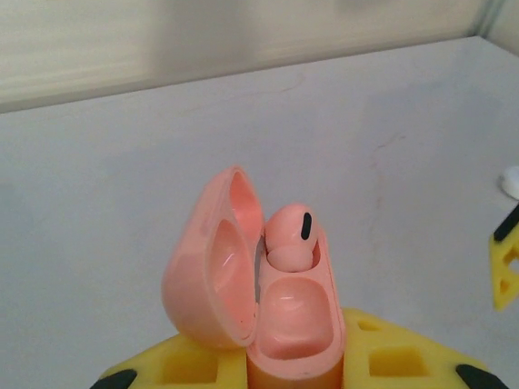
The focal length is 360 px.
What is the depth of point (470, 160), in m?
0.450
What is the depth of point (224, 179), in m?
0.090
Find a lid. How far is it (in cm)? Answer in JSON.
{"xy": [208, 281], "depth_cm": 6.4}
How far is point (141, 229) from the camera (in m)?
0.330
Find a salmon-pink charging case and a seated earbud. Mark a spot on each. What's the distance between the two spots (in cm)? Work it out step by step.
Salmon-pink charging case: pixel (291, 333), depth ~ 7.7 cm
Seated earbud: pixel (291, 233), depth ~ 9.5 cm
Difference in the image plane ~ 2.0 cm
Depth difference = 9.5 - 7.7 = 1.8 cm
Total distance = sqrt(difference in the image plane**2 + depth difference**2) = sqrt(2.0**2 + 1.8**2) = 2.7 cm
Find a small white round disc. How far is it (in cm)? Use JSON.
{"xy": [517, 179], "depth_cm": 40.2}
